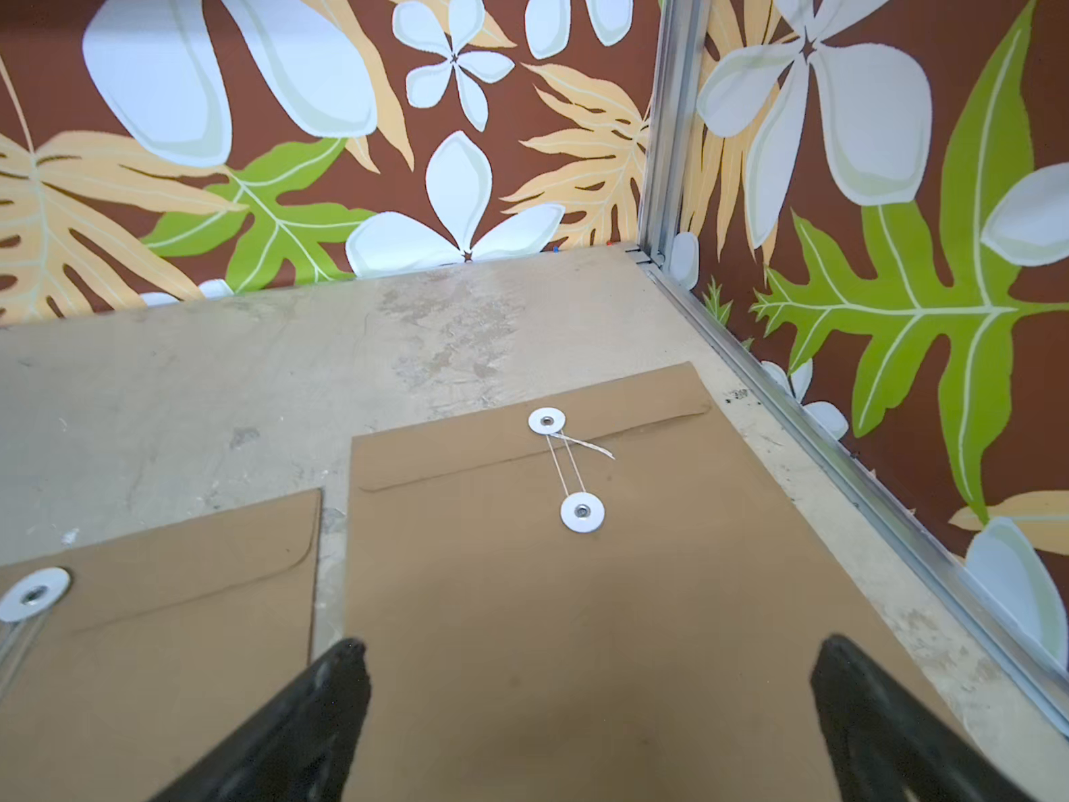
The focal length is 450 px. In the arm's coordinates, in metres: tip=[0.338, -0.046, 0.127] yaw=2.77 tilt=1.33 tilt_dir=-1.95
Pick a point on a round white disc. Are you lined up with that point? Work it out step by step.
Round white disc: at (547, 420)
Spot straight below the gripper: (583, 799)
Gap right in the picture ≈ -0.026 m
Gap up in the picture ≈ 0.187 m
Picture right, in the arm's axes = (cos(yaw), sin(yaw)) = (cos(2.77), sin(2.77)) = (-0.932, 0.363)
Picture up, in the arm's axes = (-sin(yaw), cos(yaw)) = (-0.363, -0.932)
Move = gap right * picture right + gap up * picture up = -0.026 * (-0.932, 0.363) + 0.187 * (-0.363, -0.932) = (-0.044, -0.184) m
New position = tip + move = (0.338, -0.046) + (-0.044, -0.184) = (0.294, -0.230) m
Distance to move = sqrt((-0.044)^2 + (-0.184)^2) = 0.189 m
Lined up (within 0.02 m)? 0.189 >= 0.02, so no
